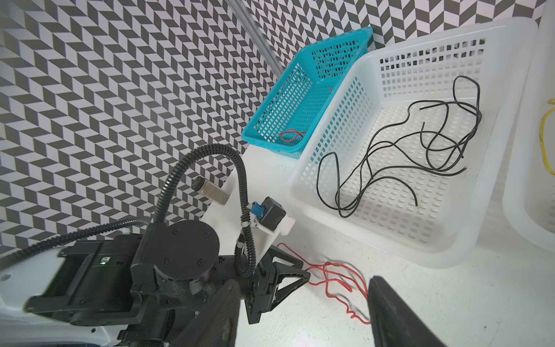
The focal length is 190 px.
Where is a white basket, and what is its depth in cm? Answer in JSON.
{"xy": [409, 71], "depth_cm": 38.1}
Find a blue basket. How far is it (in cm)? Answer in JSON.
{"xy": [295, 103], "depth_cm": 66.1}
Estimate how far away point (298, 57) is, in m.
0.622
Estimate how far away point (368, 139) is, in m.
0.444
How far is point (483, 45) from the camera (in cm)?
29.6
